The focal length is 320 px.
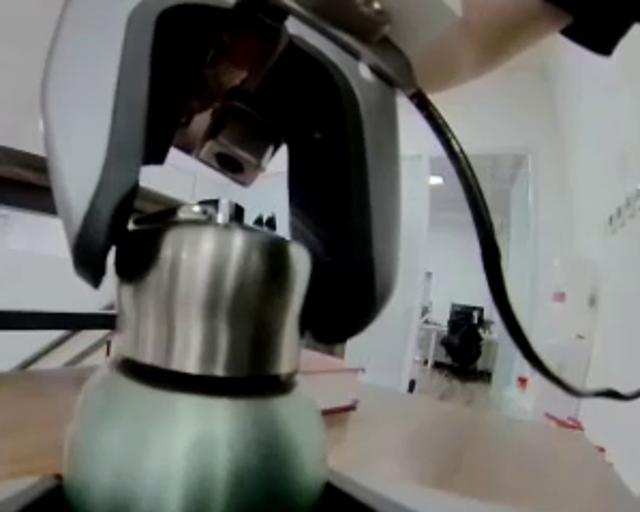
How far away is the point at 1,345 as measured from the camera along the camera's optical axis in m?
1.06

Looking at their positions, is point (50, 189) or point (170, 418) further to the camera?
point (50, 189)

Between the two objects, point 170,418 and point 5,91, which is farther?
point 5,91

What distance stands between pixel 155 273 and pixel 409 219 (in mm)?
3270

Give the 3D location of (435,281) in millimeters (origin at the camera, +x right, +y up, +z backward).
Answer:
(1852, -367, -5482)

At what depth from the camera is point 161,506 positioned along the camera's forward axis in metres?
0.06

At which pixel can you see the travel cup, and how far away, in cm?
[195,463], 6.1 cm

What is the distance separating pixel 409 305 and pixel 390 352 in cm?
45.2

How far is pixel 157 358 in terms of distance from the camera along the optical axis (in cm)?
6.9

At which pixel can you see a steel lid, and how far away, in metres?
(212, 290), 0.073 metres

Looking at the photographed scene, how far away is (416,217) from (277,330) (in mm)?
3259

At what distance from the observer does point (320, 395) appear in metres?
0.34

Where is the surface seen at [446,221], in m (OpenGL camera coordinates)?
(2.032, 0.569, -5.571)

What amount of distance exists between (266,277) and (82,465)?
0.238ft

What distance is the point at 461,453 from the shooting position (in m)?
0.30

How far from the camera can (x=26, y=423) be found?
149 millimetres

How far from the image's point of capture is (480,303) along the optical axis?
206.25 inches

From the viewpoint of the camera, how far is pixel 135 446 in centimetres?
5.9

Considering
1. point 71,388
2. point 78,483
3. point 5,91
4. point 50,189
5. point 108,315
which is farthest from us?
point 5,91
